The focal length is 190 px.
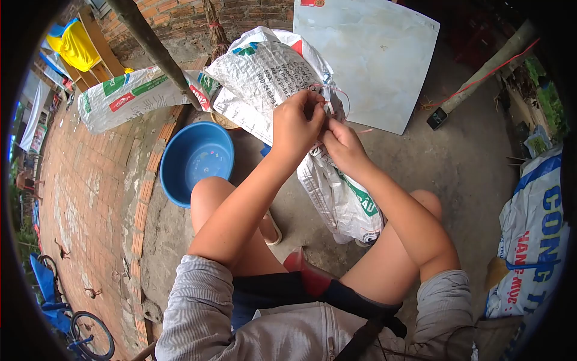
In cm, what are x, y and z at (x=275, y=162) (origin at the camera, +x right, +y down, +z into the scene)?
(-2.5, -2.4, 26.4)

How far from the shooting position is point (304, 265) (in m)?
0.496

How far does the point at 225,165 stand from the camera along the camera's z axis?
2.877ft

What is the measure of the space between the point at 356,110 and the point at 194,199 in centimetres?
78.5

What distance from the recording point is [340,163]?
28.2 cm

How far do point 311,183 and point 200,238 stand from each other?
265 mm

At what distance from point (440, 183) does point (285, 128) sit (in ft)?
3.199

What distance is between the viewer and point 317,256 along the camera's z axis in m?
0.789

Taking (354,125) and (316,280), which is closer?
(316,280)

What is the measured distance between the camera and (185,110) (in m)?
0.909

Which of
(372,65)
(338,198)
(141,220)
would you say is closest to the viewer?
(338,198)

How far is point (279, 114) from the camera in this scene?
25.5 centimetres

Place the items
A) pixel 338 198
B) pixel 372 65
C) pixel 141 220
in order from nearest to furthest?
pixel 338 198
pixel 372 65
pixel 141 220

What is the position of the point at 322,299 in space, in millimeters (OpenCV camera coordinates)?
(77, 308, 402)

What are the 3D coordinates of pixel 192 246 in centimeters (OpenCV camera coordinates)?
(-16.7, 11.2, 26.4)

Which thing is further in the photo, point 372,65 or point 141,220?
point 141,220

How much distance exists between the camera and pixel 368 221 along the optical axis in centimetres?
38.5

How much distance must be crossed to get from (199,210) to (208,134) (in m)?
0.656

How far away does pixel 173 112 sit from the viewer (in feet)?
2.881

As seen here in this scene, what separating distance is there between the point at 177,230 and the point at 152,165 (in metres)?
0.390

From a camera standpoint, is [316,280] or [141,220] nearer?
[316,280]

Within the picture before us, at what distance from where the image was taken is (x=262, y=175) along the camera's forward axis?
0.266 m

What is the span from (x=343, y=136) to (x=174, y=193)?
914 mm
